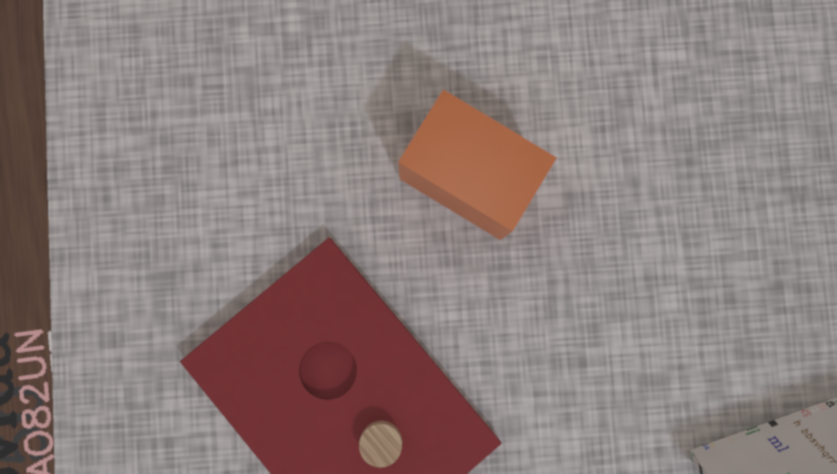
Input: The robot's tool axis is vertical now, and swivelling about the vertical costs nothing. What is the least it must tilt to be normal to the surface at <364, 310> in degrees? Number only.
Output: 0
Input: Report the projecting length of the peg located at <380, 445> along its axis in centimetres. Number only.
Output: 0.9
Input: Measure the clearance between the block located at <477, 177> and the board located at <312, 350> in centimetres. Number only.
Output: 3.9
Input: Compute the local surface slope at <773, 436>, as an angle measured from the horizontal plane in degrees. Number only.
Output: 57
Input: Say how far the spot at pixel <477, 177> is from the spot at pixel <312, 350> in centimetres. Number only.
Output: 10.0
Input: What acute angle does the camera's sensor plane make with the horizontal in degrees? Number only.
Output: 5
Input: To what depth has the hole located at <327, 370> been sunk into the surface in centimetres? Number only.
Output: 0.5
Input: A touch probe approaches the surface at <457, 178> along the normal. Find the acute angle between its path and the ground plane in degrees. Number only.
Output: 90
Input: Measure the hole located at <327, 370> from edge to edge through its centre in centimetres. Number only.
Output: 2.4
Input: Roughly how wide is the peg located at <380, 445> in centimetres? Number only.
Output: 1.7
